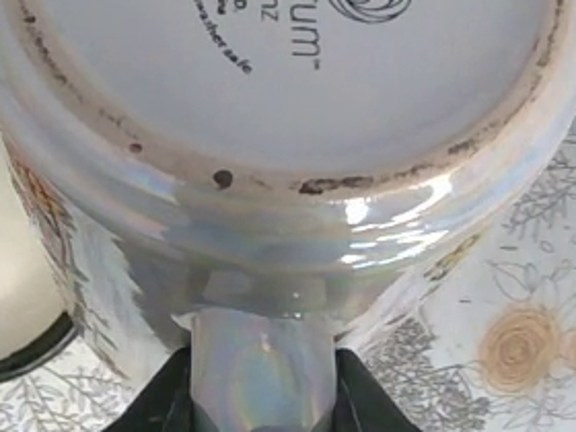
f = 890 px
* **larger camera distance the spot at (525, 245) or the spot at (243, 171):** The spot at (525, 245)
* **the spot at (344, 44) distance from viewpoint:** 0.11 metres
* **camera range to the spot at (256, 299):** 0.11 metres
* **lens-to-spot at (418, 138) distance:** 0.10 metres
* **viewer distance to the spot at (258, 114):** 0.10 metres
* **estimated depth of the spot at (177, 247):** 0.10 metres
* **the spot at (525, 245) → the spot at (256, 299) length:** 0.28 metres
